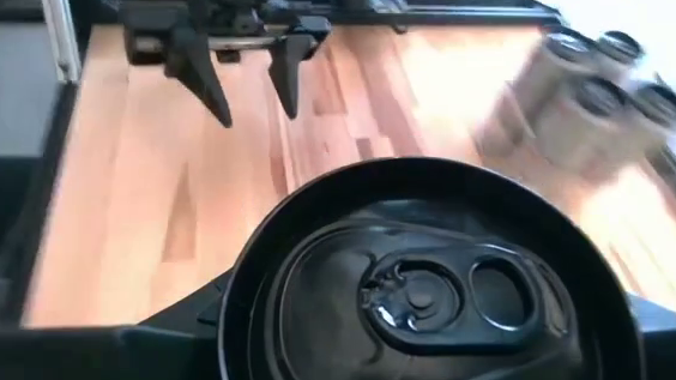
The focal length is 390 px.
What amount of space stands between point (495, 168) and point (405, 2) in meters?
0.33

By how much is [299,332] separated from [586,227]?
48.9 cm

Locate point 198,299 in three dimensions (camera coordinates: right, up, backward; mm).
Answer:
(-24, -19, -69)

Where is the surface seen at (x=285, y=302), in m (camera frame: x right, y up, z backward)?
(-0.009, -0.020, -0.069)

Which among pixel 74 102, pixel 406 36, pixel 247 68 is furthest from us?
pixel 406 36

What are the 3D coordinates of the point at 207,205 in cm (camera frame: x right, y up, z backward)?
(-13.4, -1.6, -40.9)

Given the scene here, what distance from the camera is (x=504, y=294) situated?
0.07 metres

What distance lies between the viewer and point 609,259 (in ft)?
1.40

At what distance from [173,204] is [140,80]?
0.19m

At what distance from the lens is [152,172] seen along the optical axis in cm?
42.3

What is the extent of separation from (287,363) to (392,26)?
0.63m

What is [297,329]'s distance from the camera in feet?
0.21

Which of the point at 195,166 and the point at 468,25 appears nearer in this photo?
the point at 195,166

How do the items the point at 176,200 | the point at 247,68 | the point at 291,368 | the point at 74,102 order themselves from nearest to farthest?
the point at 291,368, the point at 176,200, the point at 74,102, the point at 247,68

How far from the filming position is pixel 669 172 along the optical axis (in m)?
0.50

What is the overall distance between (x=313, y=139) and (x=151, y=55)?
0.643 ft

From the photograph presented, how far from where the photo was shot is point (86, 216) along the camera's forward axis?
388 millimetres

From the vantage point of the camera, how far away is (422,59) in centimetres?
57.8

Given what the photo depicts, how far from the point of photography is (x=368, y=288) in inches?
2.59

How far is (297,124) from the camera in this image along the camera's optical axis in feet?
1.58

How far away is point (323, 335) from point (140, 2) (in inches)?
24.40

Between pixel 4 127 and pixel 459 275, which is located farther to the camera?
pixel 4 127
